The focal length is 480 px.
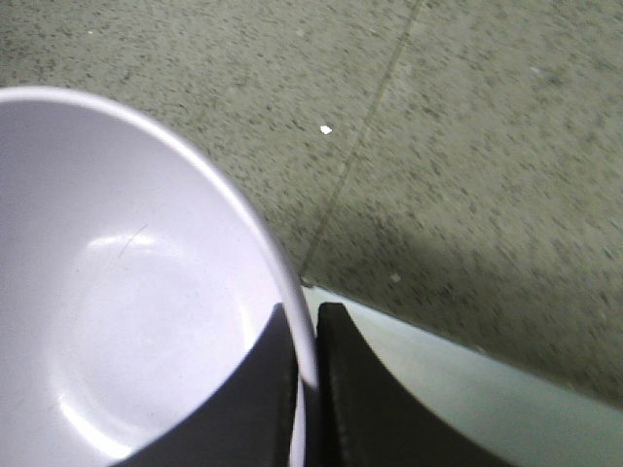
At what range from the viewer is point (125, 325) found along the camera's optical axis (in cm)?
15.6

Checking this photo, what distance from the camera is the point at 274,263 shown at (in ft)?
0.310

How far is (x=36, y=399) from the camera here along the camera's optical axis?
15.4 centimetres

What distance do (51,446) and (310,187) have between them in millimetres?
169

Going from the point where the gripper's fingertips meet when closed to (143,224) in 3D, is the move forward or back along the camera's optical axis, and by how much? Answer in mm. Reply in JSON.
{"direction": "forward", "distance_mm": 29}

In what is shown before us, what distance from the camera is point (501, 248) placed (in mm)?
238

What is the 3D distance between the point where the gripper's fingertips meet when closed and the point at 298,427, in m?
0.024

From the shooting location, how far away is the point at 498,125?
0.251 metres

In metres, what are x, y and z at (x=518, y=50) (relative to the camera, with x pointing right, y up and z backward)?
(0.109, 0.089, -0.257)

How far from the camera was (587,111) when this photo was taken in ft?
0.793

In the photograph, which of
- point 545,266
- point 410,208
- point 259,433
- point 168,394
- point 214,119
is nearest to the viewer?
point 259,433

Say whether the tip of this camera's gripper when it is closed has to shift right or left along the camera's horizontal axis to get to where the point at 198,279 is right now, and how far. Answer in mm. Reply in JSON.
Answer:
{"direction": "left", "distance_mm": 35}

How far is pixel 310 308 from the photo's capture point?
254 millimetres

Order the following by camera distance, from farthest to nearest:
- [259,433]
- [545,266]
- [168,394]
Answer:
[545,266] → [168,394] → [259,433]

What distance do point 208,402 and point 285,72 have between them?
0.249 meters

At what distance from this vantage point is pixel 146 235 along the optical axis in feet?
0.499

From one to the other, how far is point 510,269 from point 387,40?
146 millimetres

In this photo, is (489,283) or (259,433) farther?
(489,283)

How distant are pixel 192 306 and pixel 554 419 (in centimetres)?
17.2

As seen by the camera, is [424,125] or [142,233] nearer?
[142,233]

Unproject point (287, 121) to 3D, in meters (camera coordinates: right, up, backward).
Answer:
(-0.014, 0.057, -0.285)

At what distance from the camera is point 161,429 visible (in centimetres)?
15.1

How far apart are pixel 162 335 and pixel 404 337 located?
128 mm

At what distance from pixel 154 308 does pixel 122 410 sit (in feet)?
0.110

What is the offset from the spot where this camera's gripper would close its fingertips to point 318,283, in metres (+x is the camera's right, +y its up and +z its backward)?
(0.004, -0.005, -0.136)

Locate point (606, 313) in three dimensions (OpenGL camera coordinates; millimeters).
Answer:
(133, -43, -220)

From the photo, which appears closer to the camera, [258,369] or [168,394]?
[258,369]
